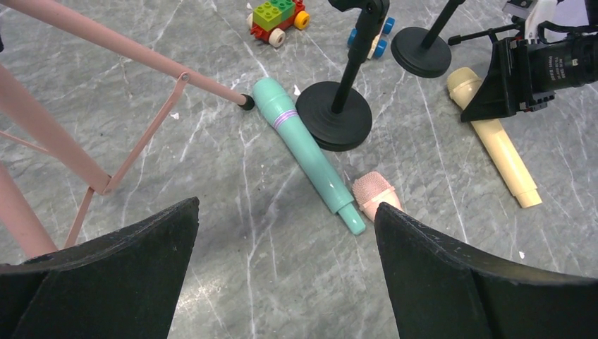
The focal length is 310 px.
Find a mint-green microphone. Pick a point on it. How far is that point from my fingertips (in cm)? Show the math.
Where the fingertips would meet: at (285, 207), depth: about 14.9 cm
Mint-green microphone: at (275, 104), depth: about 39.7 cm
Forward = object depth - fingertip depth = 39.7 - 14.9 = 24.8 cm
Right of the fingertips: about -2.4 cm
Down from the fingertips: about -10.5 cm
Total distance = sqrt(forward^2 + right^2 + down^2) = sqrt(24.8^2 + (-2.4)^2 + (-10.5)^2) = 27.0 cm
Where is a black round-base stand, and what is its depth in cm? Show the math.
Pixel: (339, 130)
Edge pixels: (314, 83), (358, 145)
Span in pixels = sqrt((358 - 314)^2 + (145 - 83)^2) = 76 px
Real span: about 11.3 cm
Depth = focal length * real span / span in pixels = 310 * 11.3 / 76 = 46.1 cm
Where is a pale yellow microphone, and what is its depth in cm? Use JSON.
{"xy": [464, 81], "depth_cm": 48.0}
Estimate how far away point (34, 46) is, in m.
0.417
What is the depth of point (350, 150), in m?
0.432
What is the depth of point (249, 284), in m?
0.335
